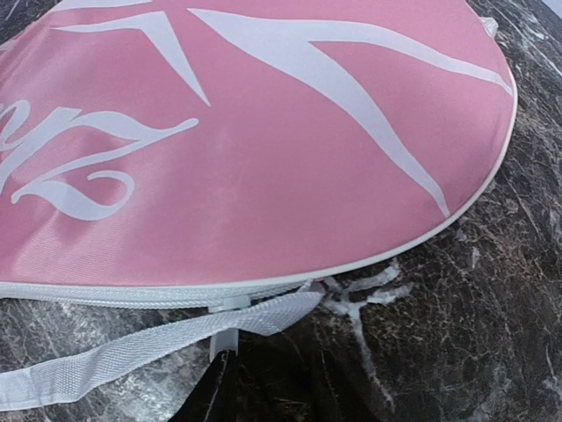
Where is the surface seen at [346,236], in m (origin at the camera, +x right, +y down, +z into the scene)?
(0.022, 0.008, 0.087)

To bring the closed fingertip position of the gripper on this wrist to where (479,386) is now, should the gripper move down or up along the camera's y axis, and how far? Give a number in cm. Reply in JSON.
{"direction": "down", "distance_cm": 2.2}

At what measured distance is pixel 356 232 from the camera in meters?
0.088

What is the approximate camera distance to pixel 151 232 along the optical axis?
0.087m

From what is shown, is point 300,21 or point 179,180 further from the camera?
point 300,21

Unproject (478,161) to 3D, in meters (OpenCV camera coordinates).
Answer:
(0.079, -0.019, 0.096)

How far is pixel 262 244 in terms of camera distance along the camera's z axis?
87mm

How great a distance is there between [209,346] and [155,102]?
3.64 inches

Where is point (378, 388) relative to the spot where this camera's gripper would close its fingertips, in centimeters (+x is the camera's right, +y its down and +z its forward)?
(3.9, 1.4, 0.0)

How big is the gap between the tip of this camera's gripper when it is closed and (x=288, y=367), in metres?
0.007

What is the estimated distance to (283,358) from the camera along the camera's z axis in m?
0.097

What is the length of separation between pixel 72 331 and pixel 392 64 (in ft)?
0.564

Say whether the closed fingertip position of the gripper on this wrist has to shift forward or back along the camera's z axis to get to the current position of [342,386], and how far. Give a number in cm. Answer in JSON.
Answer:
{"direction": "back", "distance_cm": 2.4}

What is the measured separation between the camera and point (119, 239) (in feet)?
0.280

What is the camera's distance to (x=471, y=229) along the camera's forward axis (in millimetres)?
110

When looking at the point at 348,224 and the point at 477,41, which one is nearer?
the point at 348,224

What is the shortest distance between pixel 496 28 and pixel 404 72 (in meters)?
0.132

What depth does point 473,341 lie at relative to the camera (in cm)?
9.8

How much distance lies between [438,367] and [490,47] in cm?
15.8

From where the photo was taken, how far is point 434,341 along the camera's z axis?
0.098 meters

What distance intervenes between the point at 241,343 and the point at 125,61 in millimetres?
125

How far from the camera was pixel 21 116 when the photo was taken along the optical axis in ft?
0.338

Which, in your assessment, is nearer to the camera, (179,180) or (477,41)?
(179,180)

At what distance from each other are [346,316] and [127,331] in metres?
0.082

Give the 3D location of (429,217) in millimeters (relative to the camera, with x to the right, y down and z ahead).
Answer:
(51, 2, 89)
